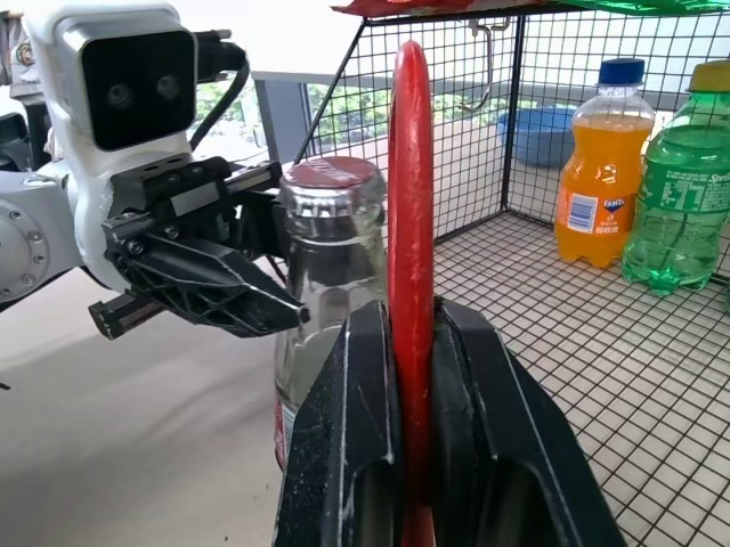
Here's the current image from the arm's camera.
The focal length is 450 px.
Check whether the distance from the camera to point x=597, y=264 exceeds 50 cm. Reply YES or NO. NO
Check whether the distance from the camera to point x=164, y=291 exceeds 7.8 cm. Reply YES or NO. YES
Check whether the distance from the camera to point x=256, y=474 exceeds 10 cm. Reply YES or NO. YES
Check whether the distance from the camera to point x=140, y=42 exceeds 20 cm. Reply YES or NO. NO
